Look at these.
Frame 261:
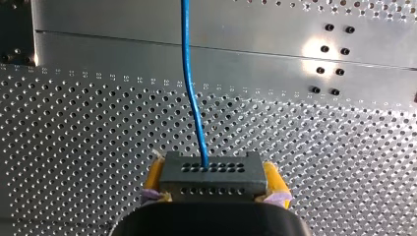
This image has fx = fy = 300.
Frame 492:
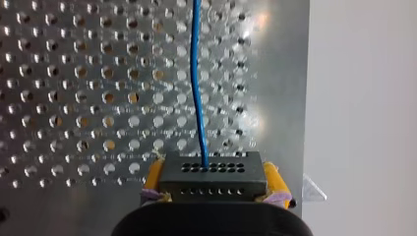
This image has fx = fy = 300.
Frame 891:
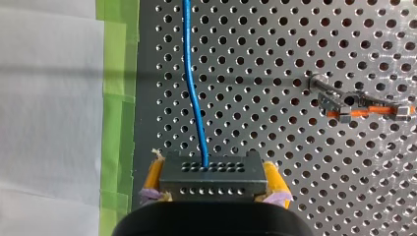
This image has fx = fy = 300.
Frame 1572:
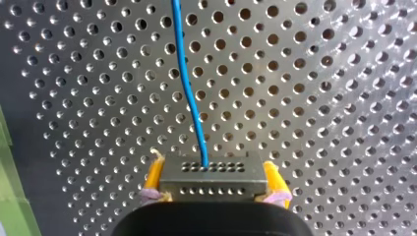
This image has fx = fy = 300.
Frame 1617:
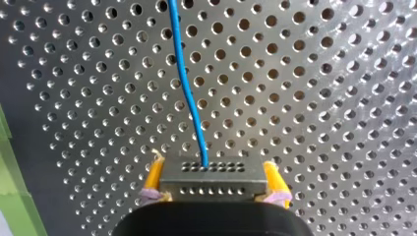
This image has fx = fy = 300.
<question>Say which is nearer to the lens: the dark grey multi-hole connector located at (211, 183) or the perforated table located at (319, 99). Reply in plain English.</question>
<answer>The dark grey multi-hole connector is in front.</answer>
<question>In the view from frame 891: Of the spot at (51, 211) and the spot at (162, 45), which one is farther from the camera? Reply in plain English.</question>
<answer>The farther one is the spot at (51, 211).</answer>
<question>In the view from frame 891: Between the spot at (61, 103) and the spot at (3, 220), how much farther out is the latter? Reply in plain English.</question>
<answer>Depth difference is 7.0 centimeters.</answer>
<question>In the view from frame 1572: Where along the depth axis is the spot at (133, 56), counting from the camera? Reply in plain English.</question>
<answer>It's about 24.2 centimeters away.</answer>
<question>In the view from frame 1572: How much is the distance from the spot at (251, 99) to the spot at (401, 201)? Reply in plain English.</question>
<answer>Just about 17.1 centimeters.</answer>
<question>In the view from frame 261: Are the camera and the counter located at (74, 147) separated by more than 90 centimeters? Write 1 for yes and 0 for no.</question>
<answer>0</answer>
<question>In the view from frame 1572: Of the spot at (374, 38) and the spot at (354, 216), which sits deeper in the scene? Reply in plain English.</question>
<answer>The spot at (354, 216), it's more distant.</answer>
